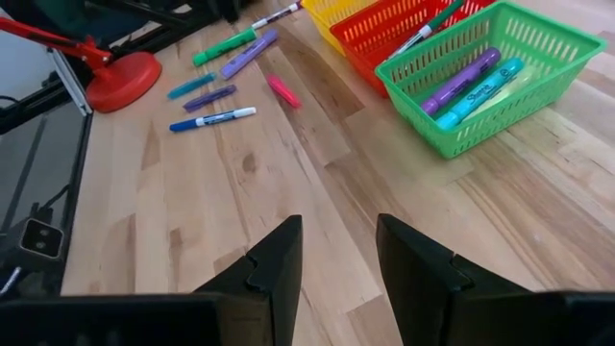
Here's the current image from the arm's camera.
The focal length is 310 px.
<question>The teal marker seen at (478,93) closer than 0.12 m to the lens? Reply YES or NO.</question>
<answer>NO</answer>
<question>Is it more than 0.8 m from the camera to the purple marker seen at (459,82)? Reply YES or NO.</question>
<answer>NO</answer>
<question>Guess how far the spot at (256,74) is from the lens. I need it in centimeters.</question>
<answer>48.2 cm</answer>
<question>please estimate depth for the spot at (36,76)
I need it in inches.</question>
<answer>27.1 in</answer>
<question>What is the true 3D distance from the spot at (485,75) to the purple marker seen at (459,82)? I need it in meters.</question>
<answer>0.037 m</answer>
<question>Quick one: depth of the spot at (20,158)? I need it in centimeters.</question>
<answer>56.6 cm</answer>
